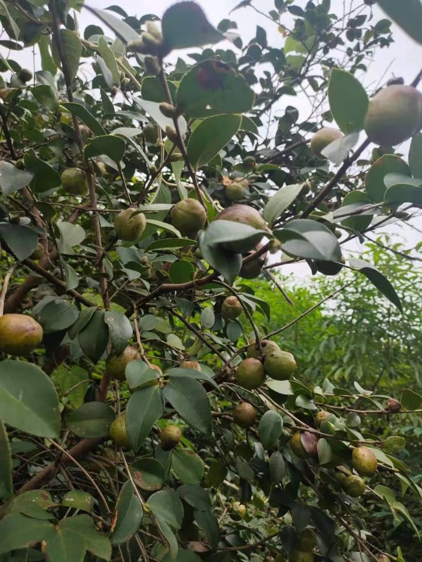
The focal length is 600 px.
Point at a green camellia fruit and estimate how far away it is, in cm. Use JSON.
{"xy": [243, 219], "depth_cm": 44.7}
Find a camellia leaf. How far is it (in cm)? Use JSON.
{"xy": [213, 91], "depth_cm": 41.3}
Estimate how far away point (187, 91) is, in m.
0.415
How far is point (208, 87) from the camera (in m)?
0.411
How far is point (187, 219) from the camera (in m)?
0.483
